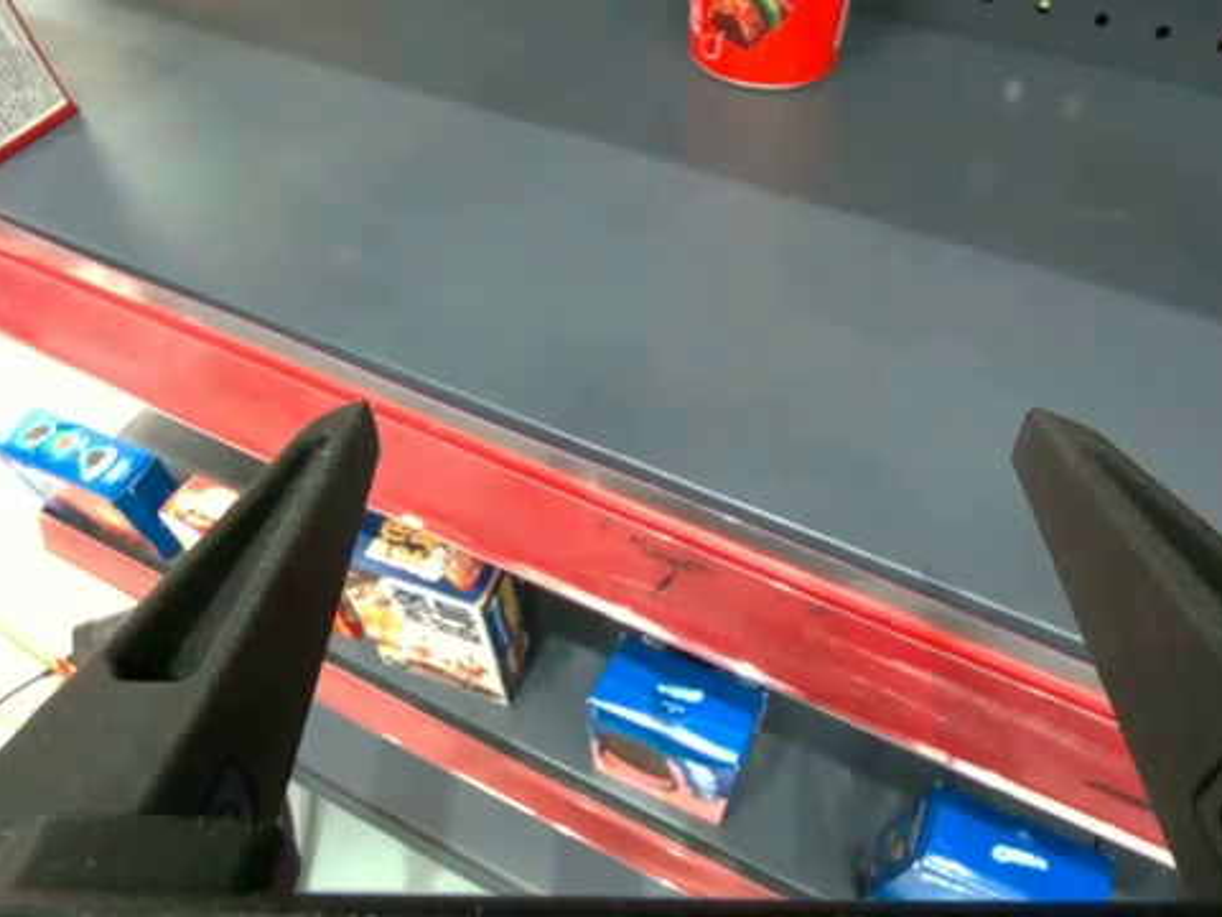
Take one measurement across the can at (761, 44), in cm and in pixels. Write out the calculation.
True span ≈ 7.1 cm
Opposite edges: (691, 44), (838, 44)
Span in the image = 838 - 691 = 147 px
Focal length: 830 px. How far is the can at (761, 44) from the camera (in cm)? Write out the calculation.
Depth = focal length × true span / span in the image = 830 × 7.1 / 147 = 40.1 cm
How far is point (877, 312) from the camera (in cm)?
32.0
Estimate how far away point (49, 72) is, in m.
0.35
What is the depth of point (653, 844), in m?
0.57
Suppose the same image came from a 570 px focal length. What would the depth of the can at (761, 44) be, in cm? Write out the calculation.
Depth = focal length × true span / span in the image = 570 × 7.1 / 147 = 27.5 cm
